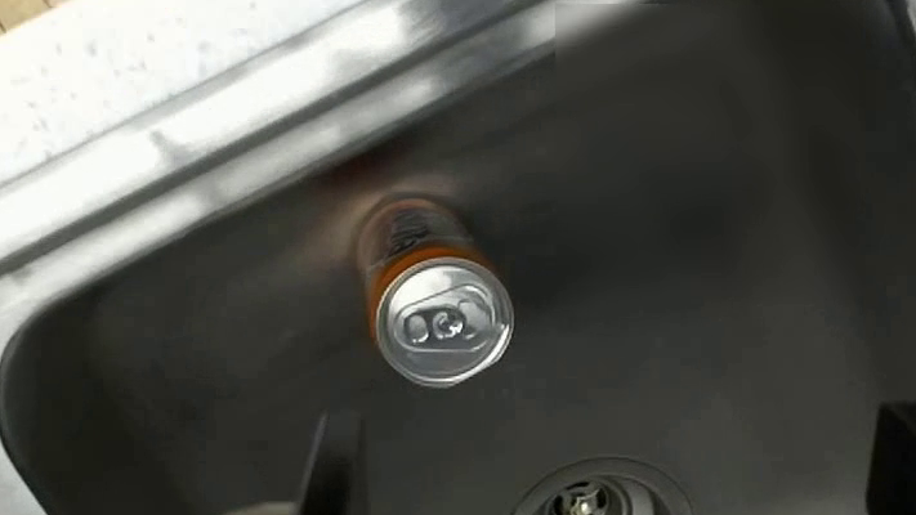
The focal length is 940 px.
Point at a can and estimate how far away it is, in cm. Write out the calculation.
Pixel: (436, 294)
Opposite edges: (370, 327), (482, 255)
Span in the image = √((482 - 370)² + (327 - 255)²) = 133 px
True span ≈ 5.1 cm
Depth = focal length × true span / span in the image = 940 × 5.1 / 133 = 36.0 cm
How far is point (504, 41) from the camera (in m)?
0.311
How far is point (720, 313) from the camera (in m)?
0.495
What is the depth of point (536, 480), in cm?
52.4
